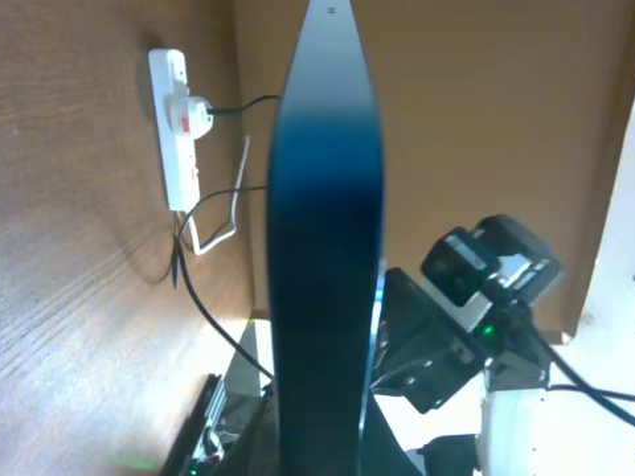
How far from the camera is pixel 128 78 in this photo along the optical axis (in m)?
0.482

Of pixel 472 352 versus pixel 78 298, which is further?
pixel 78 298

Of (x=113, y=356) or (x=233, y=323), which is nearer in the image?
(x=113, y=356)

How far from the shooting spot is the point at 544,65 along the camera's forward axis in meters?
0.819

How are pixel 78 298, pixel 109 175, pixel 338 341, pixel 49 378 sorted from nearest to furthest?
pixel 338 341, pixel 49 378, pixel 78 298, pixel 109 175

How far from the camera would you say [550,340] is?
101.4cm

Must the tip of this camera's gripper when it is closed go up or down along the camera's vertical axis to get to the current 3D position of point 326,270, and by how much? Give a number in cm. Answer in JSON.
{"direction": "up", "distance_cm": 3.0}

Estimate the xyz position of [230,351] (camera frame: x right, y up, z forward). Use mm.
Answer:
(-178, -234, 891)

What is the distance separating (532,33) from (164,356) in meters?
0.857

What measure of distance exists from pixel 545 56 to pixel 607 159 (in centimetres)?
25.0

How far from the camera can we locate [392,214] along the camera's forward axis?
949mm

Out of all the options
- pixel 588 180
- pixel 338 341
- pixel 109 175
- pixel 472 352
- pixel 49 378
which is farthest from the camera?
pixel 588 180

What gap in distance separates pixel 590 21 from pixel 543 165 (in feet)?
0.906

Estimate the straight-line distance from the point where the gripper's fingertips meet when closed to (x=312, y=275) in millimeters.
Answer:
51

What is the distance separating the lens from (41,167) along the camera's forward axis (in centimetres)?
35.3

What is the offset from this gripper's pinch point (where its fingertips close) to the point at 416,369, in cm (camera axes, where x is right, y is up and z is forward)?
(7.2, -6.4, 22.3)

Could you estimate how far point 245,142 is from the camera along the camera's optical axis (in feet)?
3.095

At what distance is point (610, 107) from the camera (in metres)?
0.829

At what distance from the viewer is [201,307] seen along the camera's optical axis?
0.708m

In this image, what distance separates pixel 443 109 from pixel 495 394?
0.620 metres

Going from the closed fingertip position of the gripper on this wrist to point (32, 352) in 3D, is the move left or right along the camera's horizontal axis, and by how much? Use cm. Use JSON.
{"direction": "left", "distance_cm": 23.0}

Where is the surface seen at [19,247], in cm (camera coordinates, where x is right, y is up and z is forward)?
(-22.8, -0.8, 33.2)

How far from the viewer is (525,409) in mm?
412

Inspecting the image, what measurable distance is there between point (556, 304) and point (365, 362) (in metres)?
1.081

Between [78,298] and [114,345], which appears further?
[114,345]

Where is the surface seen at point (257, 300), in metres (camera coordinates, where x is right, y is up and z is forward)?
(-0.151, -0.159, 1.092)

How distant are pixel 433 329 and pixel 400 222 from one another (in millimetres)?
669
